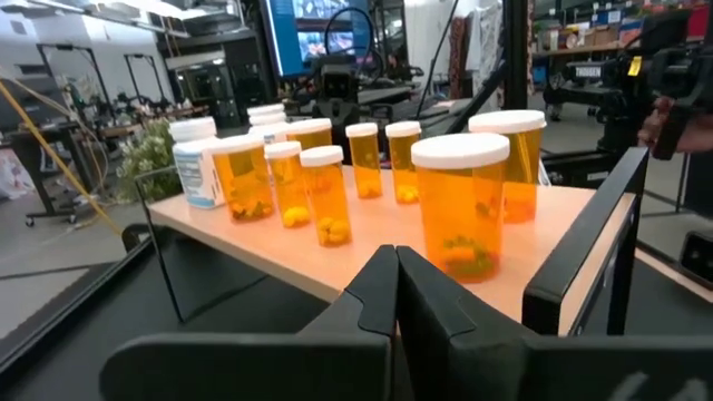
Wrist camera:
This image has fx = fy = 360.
Question: Which is at less depth: the point at (468, 245) or the point at (39, 199)?
Answer: point at (468, 245)

Question: Is the orange bottles at (459, 206) less than 0.9 feet away from where the picture was taken? Write 1 for yes and 0 for no.
Answer: 1

Question: How far off is the point at (244, 38) from whoever took this picture? In feet, please.
Answer: 14.7

